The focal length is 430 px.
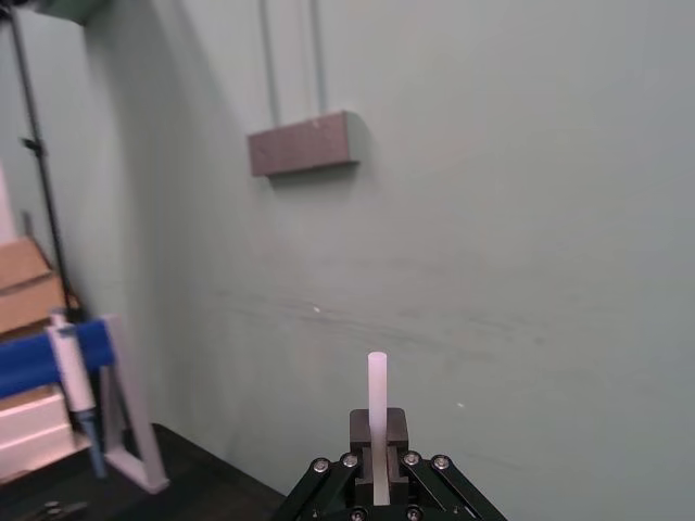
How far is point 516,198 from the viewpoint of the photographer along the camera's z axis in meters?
0.61

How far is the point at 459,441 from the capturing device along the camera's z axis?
74.5cm

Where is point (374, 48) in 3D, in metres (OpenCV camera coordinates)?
(0.038, -0.368, 0.714)

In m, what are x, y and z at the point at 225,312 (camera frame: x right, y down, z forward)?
(-0.332, 0.117, 1.122)

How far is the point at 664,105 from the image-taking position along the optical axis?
490 millimetres

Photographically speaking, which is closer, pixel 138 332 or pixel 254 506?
pixel 254 506

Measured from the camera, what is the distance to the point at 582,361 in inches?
23.43

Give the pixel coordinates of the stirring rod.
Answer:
(377, 417)

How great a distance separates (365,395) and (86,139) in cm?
132.8

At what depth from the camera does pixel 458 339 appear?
2.330ft

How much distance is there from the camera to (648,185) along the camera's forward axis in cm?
51.2

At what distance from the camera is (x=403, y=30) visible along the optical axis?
67.5cm

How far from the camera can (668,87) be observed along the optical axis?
48.6 centimetres

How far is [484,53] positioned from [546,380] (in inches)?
19.04

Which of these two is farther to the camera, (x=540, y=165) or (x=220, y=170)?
(x=220, y=170)

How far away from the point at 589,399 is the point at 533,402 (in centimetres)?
7.9

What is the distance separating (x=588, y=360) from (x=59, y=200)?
1953 millimetres

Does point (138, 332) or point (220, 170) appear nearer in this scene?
point (220, 170)
